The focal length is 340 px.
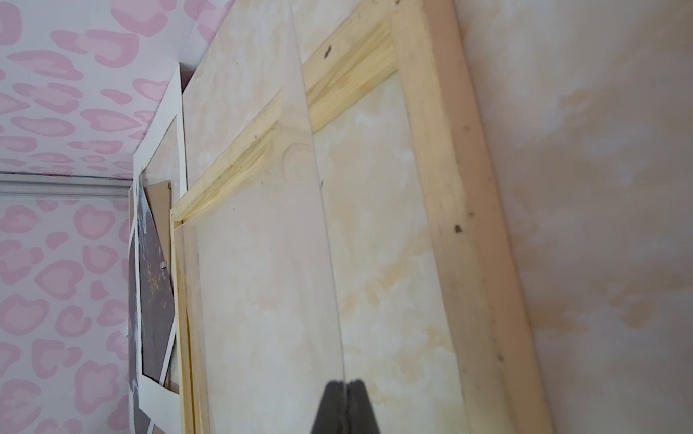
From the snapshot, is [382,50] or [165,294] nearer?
[382,50]

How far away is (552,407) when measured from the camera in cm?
10.2

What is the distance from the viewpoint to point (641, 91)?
84 millimetres

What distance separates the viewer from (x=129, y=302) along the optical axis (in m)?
0.638

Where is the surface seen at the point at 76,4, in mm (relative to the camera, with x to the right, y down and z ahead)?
(-248, -183, 305)

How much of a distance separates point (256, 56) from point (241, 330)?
19.5cm

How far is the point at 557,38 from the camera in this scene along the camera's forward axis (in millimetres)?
98

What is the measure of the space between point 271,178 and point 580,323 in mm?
180

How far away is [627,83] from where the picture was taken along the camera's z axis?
86mm

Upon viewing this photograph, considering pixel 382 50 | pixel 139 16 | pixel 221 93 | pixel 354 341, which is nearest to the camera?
pixel 382 50

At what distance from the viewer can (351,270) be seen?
0.168 meters

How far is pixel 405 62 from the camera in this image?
117 mm

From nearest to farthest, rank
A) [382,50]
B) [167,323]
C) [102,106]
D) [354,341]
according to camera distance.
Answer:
[382,50] → [354,341] → [167,323] → [102,106]

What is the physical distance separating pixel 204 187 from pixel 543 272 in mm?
263

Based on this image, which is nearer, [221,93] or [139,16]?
[221,93]

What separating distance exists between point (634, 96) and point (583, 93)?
0.011 m

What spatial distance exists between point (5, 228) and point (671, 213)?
914 millimetres

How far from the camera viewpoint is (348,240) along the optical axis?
169 millimetres

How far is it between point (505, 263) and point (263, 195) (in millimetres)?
173

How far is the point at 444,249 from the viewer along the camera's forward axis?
10.7 cm

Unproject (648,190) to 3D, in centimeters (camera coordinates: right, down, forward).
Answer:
(7.3, -0.6, 8.4)

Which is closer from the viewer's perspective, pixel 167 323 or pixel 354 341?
pixel 354 341

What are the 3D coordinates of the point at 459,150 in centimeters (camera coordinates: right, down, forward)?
(3.5, -1.9, 10.5)
